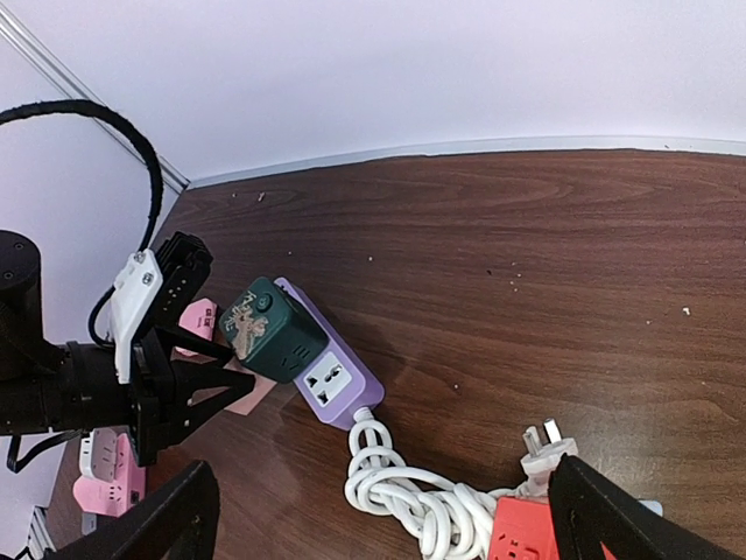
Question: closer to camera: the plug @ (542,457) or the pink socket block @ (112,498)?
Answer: the plug

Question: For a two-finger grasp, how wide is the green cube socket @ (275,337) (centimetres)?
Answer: 7.6 centimetres

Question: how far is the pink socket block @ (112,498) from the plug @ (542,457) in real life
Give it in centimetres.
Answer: 45.4 centimetres

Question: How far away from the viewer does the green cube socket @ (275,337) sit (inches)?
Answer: 10.6 inches

